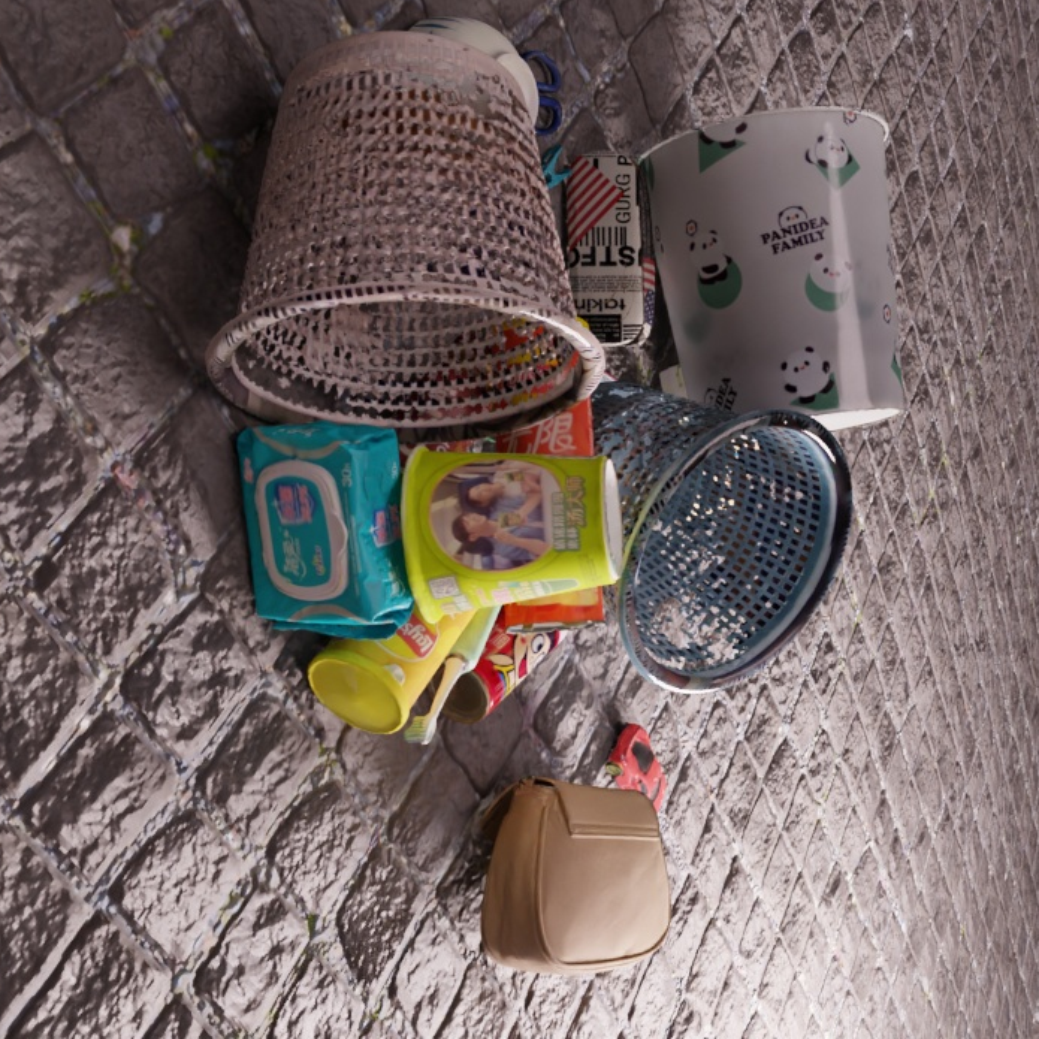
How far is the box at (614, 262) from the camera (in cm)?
117.5
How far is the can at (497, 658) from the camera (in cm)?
103.5
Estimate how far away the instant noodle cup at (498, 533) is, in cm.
85.8
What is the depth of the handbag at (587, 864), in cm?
109.0
